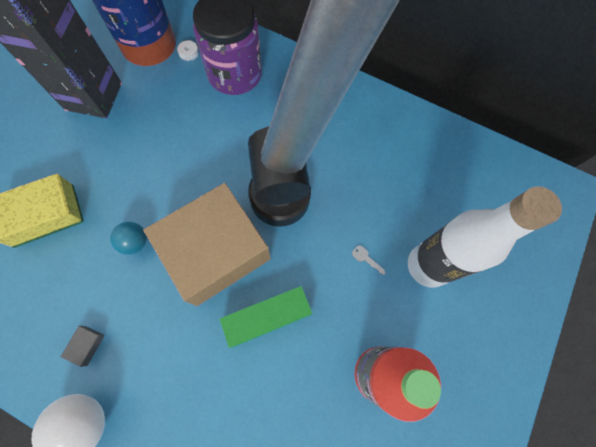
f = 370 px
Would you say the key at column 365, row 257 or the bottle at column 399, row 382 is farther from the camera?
The more distant is the key.

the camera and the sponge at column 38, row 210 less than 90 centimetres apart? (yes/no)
yes

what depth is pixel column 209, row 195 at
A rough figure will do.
Roughly 45 centimetres from the viewpoint.

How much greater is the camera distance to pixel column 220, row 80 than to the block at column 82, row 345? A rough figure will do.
10 centimetres more distance.

